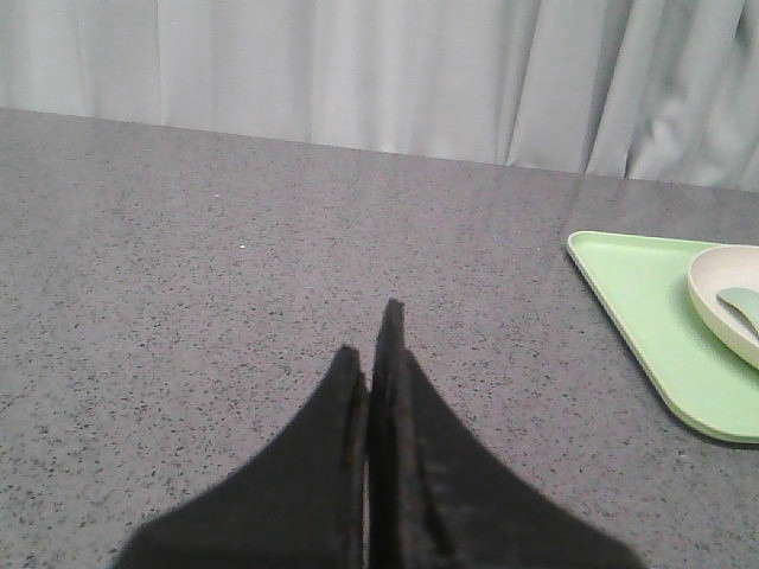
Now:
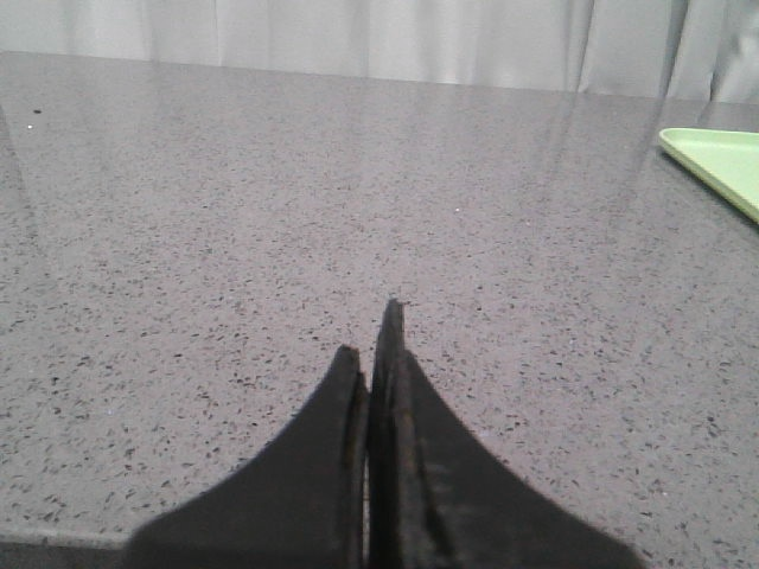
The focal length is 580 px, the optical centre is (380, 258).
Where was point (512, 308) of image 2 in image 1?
hidden
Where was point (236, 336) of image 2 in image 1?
hidden
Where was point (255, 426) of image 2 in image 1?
out of view
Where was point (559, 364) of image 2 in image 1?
hidden
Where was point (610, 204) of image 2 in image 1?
[513, 328]
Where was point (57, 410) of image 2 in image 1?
out of view
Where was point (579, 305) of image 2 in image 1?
hidden
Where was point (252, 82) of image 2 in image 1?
[194, 148]
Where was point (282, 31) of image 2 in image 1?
[226, 94]
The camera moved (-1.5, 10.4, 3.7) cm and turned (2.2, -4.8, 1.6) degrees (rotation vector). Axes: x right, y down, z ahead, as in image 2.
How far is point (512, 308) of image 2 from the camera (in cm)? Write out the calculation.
Same point in image 1: hidden, so can't triangulate
Depth by eye ~ 27.6 cm
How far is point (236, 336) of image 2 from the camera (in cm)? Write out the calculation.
Same point in image 1: hidden, so can't triangulate
Depth by eye ~ 24.4 cm
